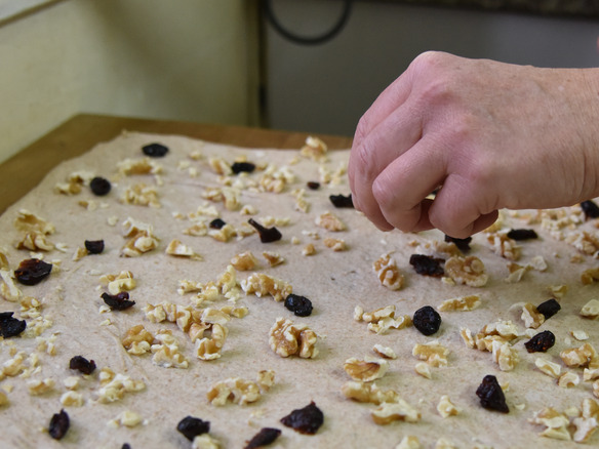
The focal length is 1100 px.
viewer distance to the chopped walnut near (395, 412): 47.8cm
